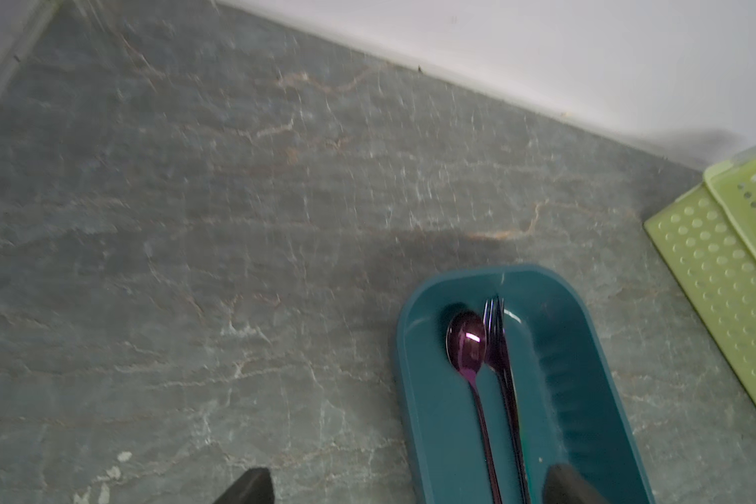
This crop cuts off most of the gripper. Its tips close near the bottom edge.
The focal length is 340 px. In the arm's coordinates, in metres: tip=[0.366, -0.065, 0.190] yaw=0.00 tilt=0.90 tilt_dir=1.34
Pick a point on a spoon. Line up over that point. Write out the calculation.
Spoon: pixel (467, 343)
Where the gripper would land: (331, 463)
Error right in the image ~ 0.104 m
Error up in the image ~ 0.086 m
Image right, in the arm's axes = (cos(yaw), sin(yaw)) = (cos(0.00), sin(0.00)) = (1.000, 0.000)
Image up, in the arm's axes = (-sin(yaw), cos(yaw)) = (0.000, 1.000)
Move = error right * image right + error up * image up = 0.104 * (1.000, 0.000) + 0.086 * (0.000, 1.000) = (0.104, 0.086) m
Target = tip + move = (0.366, -0.065) + (0.104, 0.086) = (0.470, 0.021) m
Length of the move = sqrt(0.104**2 + 0.086**2) = 0.135 m
Lined up before moving (within 0.02 m)? 0.135 >= 0.02, so no
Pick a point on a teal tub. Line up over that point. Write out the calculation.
Teal tub: pixel (574, 420)
Where the gripper would land: (331, 463)
Error right in the image ~ 0.206 m
Error up in the image ~ 0.031 m
Image right, in the arm's axes = (cos(yaw), sin(yaw)) = (cos(0.00), sin(0.00)) = (1.000, 0.000)
Image up, in the arm's axes = (-sin(yaw), cos(yaw)) = (0.000, 1.000)
Move = error right * image right + error up * image up = 0.206 * (1.000, 0.000) + 0.031 * (0.000, 1.000) = (0.206, 0.031) m
Target = tip + move = (0.366, -0.065) + (0.206, 0.031) = (0.572, -0.034) m
Length of the move = sqrt(0.206**2 + 0.031**2) = 0.208 m
Lined up before moving (within 0.02 m)? 0.208 >= 0.02, so no
